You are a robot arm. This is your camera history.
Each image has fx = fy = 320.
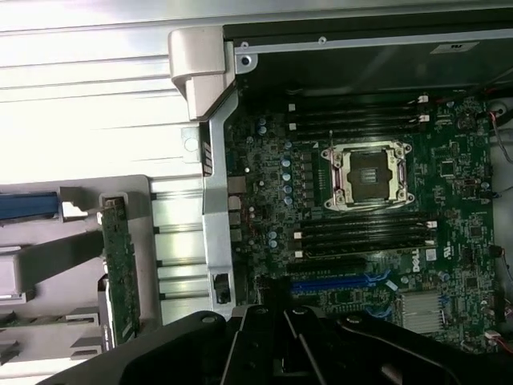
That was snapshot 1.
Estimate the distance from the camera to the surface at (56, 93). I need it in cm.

36.5 cm

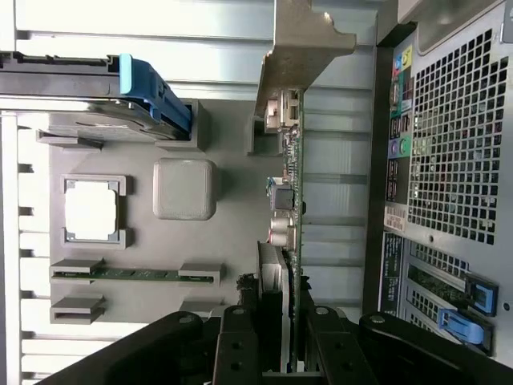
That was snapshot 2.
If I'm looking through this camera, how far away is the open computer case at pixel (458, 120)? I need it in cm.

18.4 cm

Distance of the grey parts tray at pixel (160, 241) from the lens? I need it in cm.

29.0 cm

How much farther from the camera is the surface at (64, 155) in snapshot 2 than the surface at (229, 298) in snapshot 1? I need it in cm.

7.8 cm

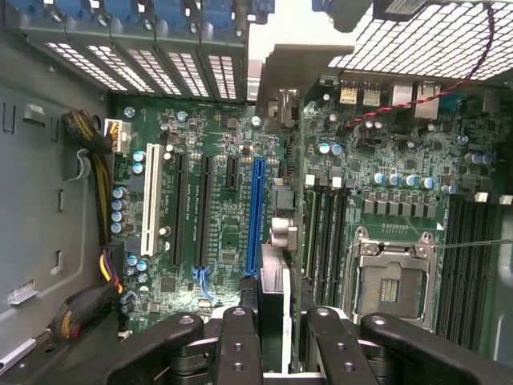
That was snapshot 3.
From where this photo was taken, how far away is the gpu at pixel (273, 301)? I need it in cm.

11.9 cm

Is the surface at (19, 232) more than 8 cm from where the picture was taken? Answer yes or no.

yes

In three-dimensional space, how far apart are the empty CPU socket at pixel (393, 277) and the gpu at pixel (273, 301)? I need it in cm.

17.8 cm

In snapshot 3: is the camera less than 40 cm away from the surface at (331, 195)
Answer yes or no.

yes

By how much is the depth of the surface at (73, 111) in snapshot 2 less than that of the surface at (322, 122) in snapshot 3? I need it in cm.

11.1 cm

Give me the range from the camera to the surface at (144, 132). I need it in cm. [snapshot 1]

36.6 cm

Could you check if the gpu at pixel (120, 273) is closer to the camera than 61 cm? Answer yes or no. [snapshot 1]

yes

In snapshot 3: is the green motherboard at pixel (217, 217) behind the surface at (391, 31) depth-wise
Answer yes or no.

yes

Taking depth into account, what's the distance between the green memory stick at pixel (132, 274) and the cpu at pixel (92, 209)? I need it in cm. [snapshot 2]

6.6 cm

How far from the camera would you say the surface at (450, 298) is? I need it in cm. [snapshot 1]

36.0 cm

